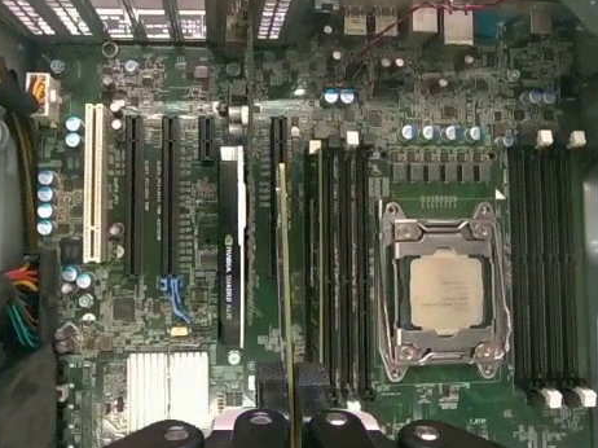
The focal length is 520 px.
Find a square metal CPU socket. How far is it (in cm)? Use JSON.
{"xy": [447, 293], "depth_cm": 29.2}
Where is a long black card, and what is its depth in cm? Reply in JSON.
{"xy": [231, 246], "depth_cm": 22.2}
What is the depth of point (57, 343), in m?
0.27
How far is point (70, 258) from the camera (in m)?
0.28
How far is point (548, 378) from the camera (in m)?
0.30
